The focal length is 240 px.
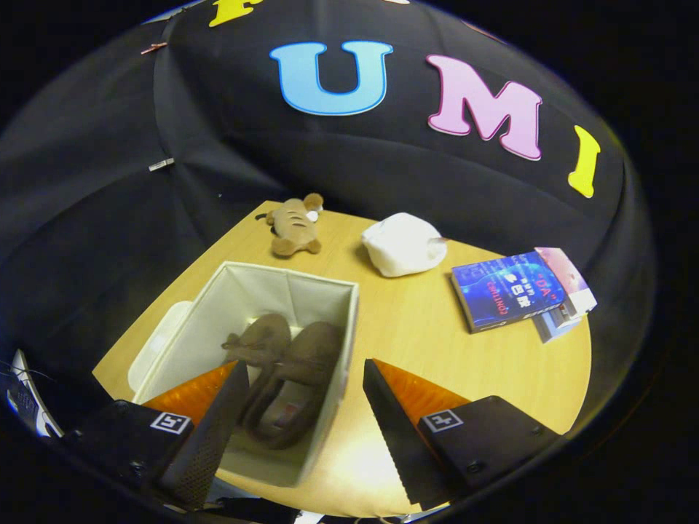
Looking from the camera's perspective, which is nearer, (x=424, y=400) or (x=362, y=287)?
(x=424, y=400)

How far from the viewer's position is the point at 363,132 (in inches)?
22.13

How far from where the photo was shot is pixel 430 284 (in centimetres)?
51.3

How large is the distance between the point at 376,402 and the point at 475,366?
35.4 cm

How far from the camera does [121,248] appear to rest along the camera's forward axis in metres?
0.525

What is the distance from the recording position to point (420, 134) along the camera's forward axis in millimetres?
526

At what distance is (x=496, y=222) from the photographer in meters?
0.636

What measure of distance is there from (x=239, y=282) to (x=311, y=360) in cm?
15.7

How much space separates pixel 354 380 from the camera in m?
0.337

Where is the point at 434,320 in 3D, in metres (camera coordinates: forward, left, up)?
(0.438, -0.170, -0.128)

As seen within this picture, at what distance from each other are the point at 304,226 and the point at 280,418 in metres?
0.470

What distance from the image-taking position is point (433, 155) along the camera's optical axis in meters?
0.559

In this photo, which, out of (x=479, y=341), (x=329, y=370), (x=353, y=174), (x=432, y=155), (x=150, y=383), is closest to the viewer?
(x=150, y=383)

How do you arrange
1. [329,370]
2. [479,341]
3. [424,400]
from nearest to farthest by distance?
[424,400] → [329,370] → [479,341]

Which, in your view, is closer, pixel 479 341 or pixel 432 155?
pixel 479 341

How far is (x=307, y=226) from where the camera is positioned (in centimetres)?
57.1

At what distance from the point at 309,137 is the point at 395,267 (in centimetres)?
49.1

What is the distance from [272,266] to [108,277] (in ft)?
2.005

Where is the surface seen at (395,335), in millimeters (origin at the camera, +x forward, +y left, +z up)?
(409, -86, -151)

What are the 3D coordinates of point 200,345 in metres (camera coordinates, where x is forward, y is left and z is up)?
(0.241, 0.184, -0.121)

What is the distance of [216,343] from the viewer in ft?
0.897

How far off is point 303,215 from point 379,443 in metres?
0.600

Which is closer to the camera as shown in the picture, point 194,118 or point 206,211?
point 194,118
